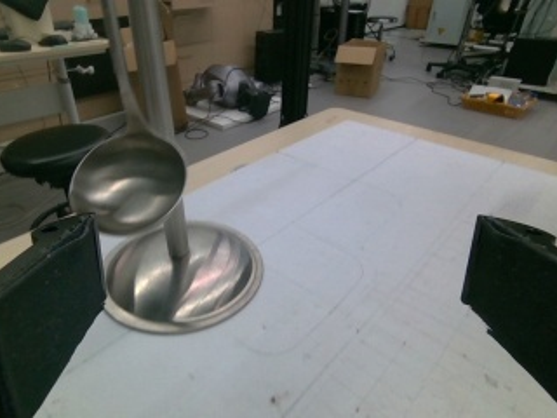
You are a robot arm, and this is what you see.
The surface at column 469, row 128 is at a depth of 101.2 inches.
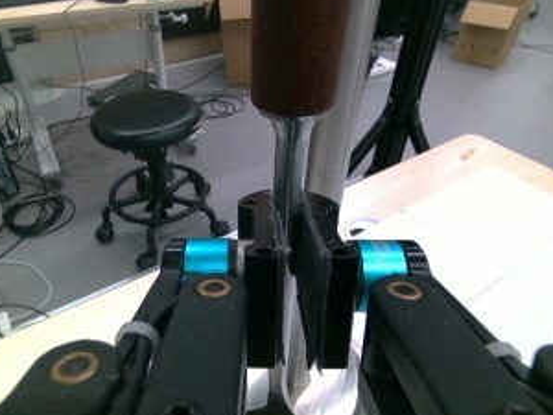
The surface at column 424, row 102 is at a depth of 92.1 inches.
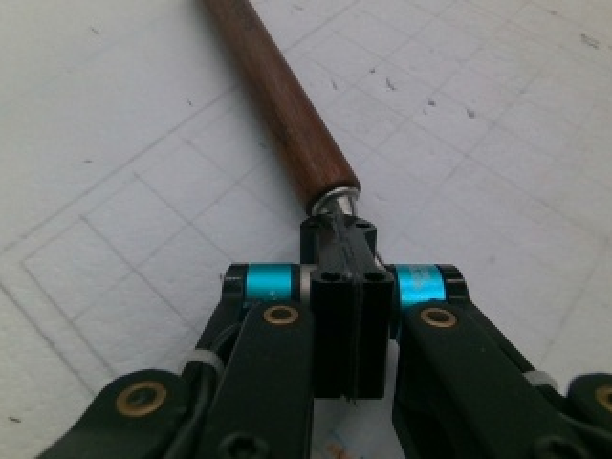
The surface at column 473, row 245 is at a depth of 4.8 inches.
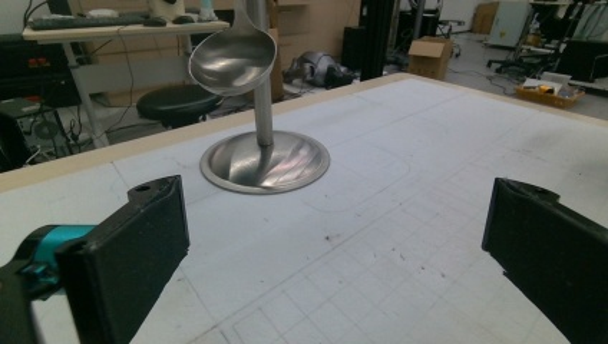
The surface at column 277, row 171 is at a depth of 13.0 inches.
